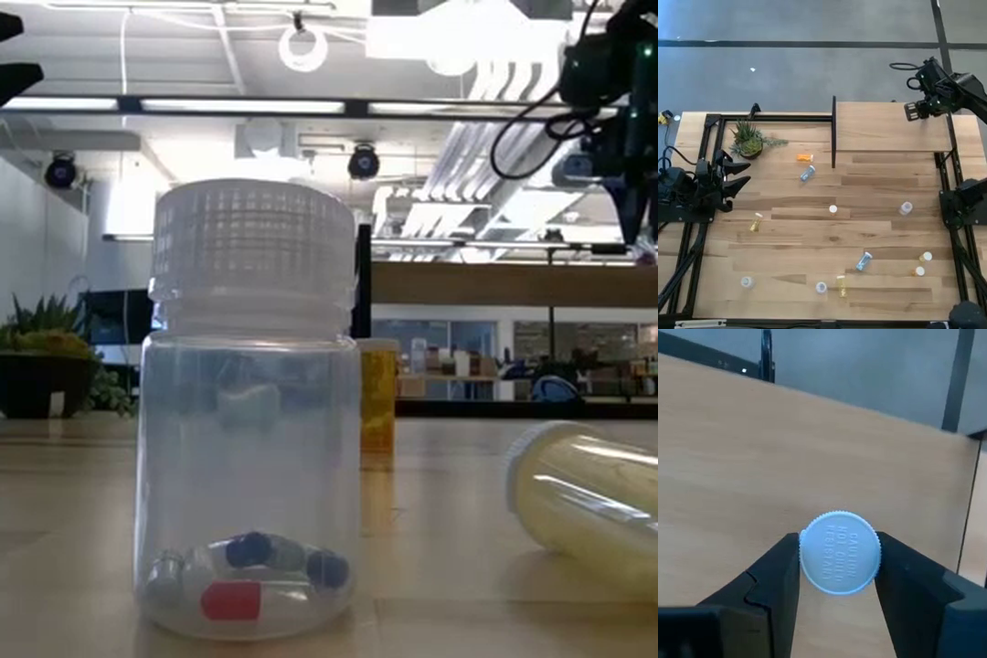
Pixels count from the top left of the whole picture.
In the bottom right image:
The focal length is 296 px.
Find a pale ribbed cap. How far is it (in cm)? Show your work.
Pixel: (840, 553)
Opposite edges: (840, 511), (840, 595)
Size in the image = 595 - 511 = 84 px
Actual size ~ 2.6 cm
Distance = focal length * actual size / size in the image = 296 * 2.6 / 84 = 9.2 cm
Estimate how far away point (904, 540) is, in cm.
16.5
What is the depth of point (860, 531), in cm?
9.3
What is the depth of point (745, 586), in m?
0.066
